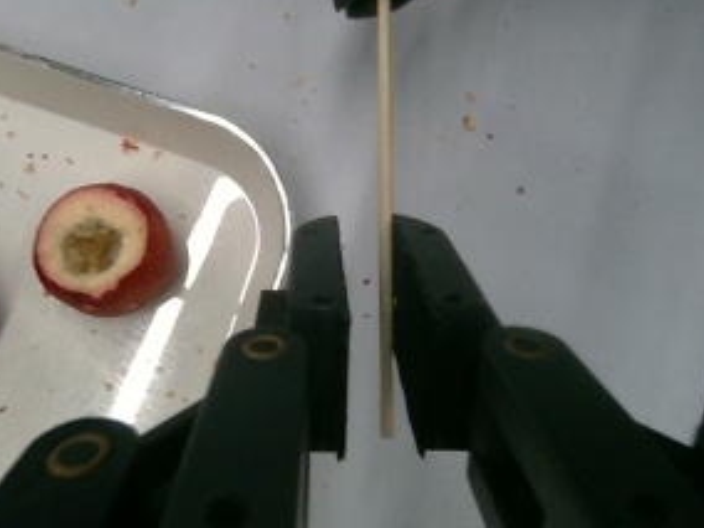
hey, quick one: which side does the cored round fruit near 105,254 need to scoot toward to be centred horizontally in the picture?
right
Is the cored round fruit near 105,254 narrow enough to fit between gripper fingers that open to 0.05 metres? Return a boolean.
True
